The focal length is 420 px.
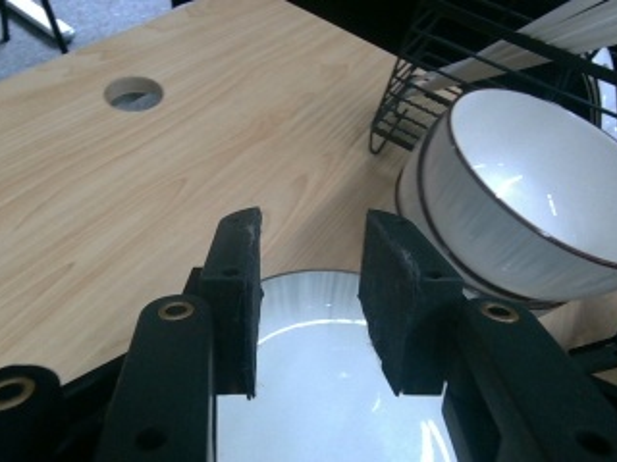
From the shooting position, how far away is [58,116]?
31.8 centimetres

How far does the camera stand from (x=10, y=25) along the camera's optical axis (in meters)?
1.363

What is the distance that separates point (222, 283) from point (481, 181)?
135 millimetres

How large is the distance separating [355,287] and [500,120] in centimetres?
12.8

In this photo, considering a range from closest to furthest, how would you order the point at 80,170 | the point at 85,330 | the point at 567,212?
the point at 85,330 → the point at 567,212 → the point at 80,170

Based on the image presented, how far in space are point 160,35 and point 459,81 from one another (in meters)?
0.292

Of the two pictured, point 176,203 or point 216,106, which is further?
point 216,106

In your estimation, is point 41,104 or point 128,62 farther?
point 128,62

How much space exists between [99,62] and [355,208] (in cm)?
27.0

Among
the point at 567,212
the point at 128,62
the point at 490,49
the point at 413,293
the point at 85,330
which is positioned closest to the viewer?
the point at 413,293

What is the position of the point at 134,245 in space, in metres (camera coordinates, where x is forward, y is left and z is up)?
(0.263, 0.113, -0.009)

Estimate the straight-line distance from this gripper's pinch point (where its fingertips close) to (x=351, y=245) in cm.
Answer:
18.7

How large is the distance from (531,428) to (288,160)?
0.985 feet

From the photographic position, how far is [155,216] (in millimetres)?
280

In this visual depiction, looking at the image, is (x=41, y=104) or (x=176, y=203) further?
(x=41, y=104)

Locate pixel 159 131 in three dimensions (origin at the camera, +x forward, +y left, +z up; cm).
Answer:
(32.9, 12.1, 8.0)

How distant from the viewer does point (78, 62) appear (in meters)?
0.362

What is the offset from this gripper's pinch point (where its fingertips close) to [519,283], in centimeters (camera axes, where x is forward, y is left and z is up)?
(8.0, -9.3, -1.6)

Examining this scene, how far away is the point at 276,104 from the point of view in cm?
37.7

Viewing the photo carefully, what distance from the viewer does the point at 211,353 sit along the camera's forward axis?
0.206 feet

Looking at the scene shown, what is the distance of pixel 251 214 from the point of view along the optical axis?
108mm

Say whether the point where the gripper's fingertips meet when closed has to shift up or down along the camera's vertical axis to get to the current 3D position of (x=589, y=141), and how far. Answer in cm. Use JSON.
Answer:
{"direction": "up", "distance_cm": 5.8}

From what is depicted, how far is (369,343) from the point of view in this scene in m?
0.238

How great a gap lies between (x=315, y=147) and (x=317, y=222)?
8.0cm

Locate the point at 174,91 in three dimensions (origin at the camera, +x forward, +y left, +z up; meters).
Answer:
(0.363, 0.119, 0.124)

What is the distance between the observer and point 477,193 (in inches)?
6.99

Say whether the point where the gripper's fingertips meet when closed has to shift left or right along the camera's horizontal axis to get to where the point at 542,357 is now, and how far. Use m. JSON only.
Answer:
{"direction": "right", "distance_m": 0.033}
